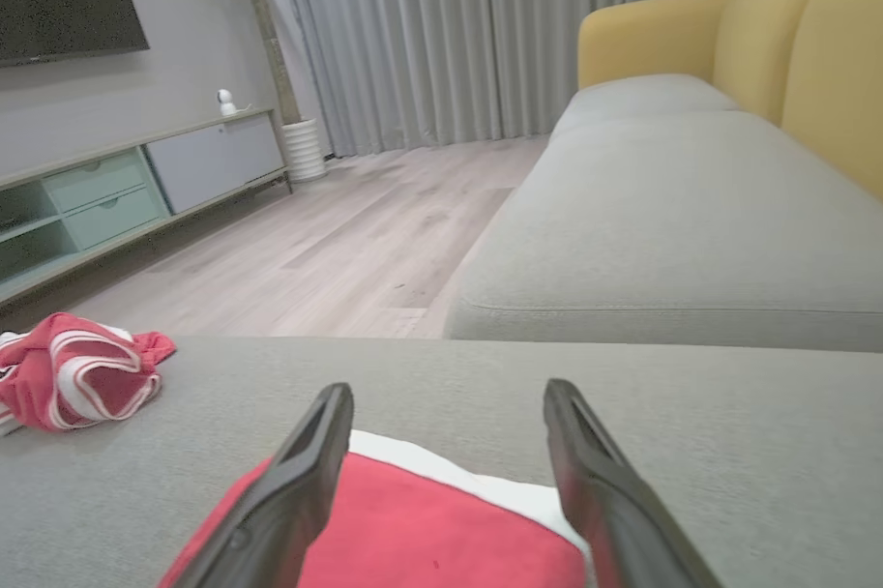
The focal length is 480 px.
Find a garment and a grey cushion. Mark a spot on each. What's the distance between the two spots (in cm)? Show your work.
Garment: pixel (69, 376), depth ≈ 35.1 cm
Grey cushion: pixel (684, 234), depth ≈ 55.9 cm
Offset across the image ≈ 58.8 cm
Depth offset = 55.9 − 35.1 = 20.8 cm
Total distance = √(offset across the image² + depth offset²) = √(58.8² + 20.8²) = 62.4 cm
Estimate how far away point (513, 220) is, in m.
0.735
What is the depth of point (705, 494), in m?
0.233
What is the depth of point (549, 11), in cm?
298.6
